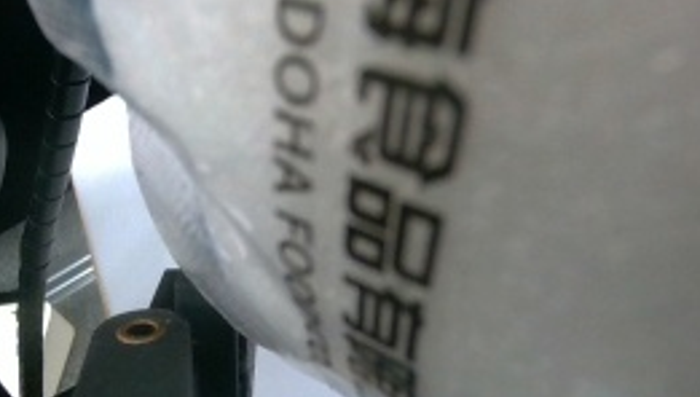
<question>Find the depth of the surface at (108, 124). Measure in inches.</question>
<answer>14.1 in</answer>
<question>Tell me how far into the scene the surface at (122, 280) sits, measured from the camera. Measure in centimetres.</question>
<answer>27.1 cm</answer>
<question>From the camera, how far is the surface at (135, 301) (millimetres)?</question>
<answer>260 mm</answer>
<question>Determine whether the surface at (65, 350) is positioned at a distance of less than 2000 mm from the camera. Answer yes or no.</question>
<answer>Yes</answer>
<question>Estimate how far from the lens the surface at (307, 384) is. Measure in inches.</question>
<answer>8.4 in</answer>
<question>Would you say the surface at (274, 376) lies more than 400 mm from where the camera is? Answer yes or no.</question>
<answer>No</answer>
